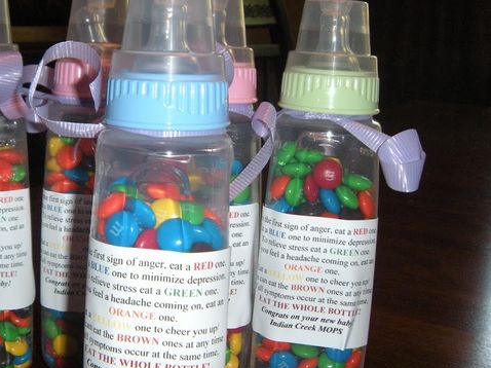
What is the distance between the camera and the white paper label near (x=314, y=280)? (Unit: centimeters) 62.5cm
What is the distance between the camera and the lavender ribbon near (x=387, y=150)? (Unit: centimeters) 61.8cm
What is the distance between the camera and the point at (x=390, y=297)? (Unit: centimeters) 79.3cm
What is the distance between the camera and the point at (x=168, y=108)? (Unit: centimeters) 52.8cm
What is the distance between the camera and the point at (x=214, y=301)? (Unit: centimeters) 54.3cm
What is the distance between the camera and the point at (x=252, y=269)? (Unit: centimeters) 65.1cm
